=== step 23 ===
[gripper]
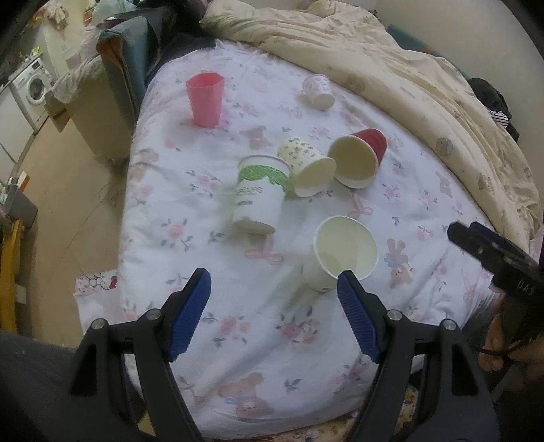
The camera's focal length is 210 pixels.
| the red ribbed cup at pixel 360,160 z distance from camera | 0.29 m. |
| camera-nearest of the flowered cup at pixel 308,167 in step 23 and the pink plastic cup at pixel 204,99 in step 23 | The flowered cup. |
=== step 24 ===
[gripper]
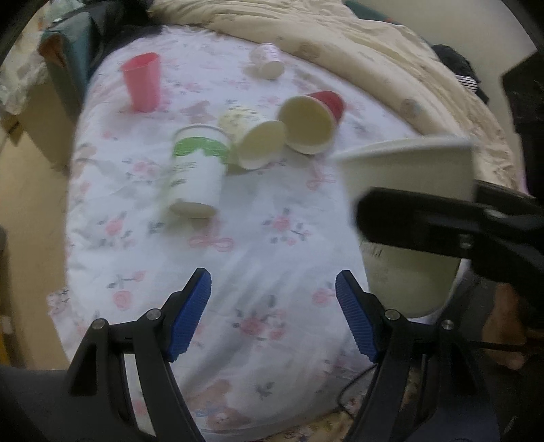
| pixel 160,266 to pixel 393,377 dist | 0.21 m. |
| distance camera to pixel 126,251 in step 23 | 0.22 m. |
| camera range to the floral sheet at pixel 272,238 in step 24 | 0.23 m. |
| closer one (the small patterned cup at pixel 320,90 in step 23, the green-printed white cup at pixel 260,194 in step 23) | The green-printed white cup. |
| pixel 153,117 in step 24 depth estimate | 0.27 m. |
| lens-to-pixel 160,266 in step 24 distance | 0.19 m. |
